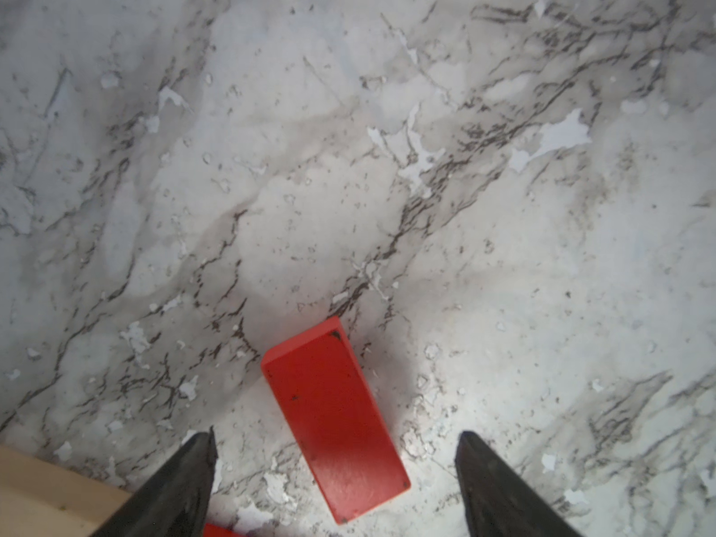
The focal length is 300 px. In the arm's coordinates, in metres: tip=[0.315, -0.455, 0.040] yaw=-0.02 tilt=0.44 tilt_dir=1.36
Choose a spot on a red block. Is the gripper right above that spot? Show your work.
Red block: at (331, 418)
Spot straight below the gripper: (328, 439)
Offset right in the image ≈ 0.001 m
Offset up in the image ≈ 0.006 m
Image right, in the arm's axes = (cos(yaw), sin(yaw)) = (cos(-0.02), sin(-0.02)) = (1.000, -0.020)
Image up, in the arm's axes = (-sin(yaw), cos(yaw)) = (0.020, 1.000)
Move = offset right * image right + offset up * image up = 0.001 * (1.000, -0.020) + 0.006 * (0.020, 1.000) = (0.001, 0.006) m
Goal = tip + move = (0.315, -0.455) + (0.001, 0.006) = (0.316, -0.449) m
Distance to move = sqrt(0.001^2 + 0.006^2) = 0.006 m
Lined up (within 0.02 m)? 0.006 < 0.02, so yes
